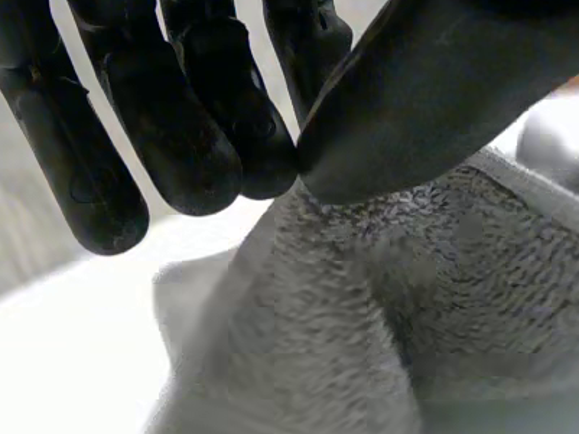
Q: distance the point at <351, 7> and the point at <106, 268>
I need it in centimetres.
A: Just about 58 centimetres.
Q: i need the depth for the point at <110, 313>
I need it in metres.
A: Around 0.48 metres.
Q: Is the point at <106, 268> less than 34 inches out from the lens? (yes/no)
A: yes
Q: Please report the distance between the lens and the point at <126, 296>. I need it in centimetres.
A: Approximately 50 centimetres.
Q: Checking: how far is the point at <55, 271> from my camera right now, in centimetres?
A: I'd estimate 63 centimetres.
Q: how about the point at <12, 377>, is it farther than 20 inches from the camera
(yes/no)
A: no
